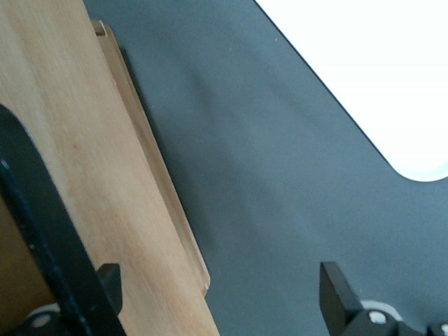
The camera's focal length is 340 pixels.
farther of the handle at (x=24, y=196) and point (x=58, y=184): point (x=58, y=184)
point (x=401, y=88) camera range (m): 0.30
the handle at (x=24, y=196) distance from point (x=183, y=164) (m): 0.32
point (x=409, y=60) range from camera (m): 0.29
